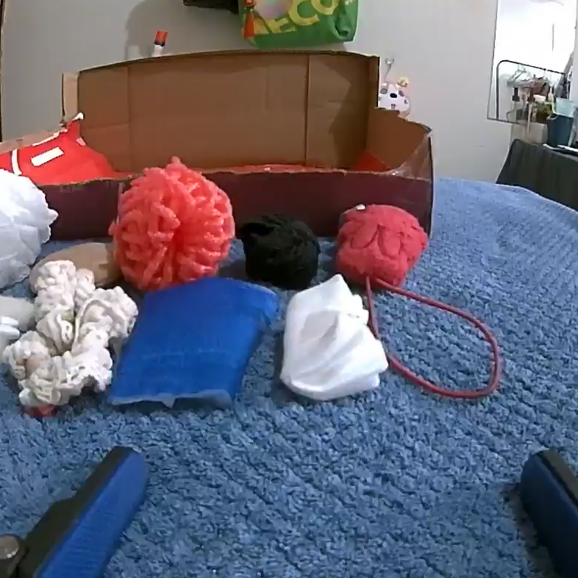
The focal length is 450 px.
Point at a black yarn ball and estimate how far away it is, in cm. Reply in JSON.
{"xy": [281, 248], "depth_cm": 20.4}
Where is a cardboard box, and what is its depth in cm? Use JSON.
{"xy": [228, 112], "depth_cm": 46.0}
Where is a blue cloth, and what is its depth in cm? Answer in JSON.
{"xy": [191, 344], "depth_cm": 14.3}
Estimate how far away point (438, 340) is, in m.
0.170
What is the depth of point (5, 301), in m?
0.163
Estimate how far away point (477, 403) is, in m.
0.138
